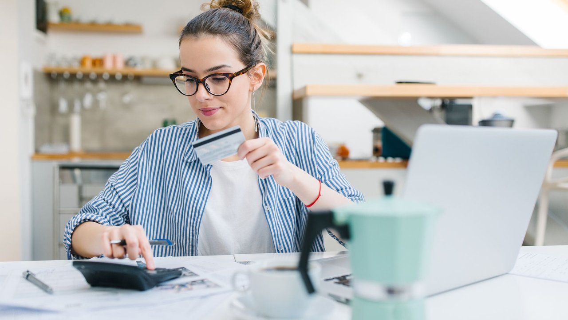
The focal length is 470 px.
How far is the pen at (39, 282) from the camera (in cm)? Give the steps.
Edge pixels: (23, 272), (52, 293)
Real size across the line of sight ≈ 6.3 cm
Size in the image = √((52 − 23)² + (293 − 272)²) = 36 px
Depth = focal length × real size ÷ size in the image = 470 × 6.3 ÷ 36 = 82.2 cm
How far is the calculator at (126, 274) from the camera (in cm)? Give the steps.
Edge pixels: (72, 265), (181, 274)
Real size across the line of sight ≈ 18.0 cm
Size in the image = √((181 − 72)² + (274 − 265)²) = 109 px
Depth = focal length × real size ÷ size in the image = 470 × 18.0 ÷ 109 = 77.6 cm
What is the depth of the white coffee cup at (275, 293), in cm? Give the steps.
Edge pixels: (231, 282), (318, 282)
Real size across the line of sight ≈ 11.0 cm
Size in the image = 318 − 231 = 87 px
Depth = focal length × real size ÷ size in the image = 470 × 11.0 ÷ 87 = 59.4 cm
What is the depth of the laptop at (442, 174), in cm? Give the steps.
Edge pixels: (322, 292), (556, 132)
Real size across the line of sight ≈ 43.6 cm
Size in the image = √((556 − 322)² + (292 − 132)²) = 283 px
Depth = focal length × real size ÷ size in the image = 470 × 43.6 ÷ 283 = 72.4 cm
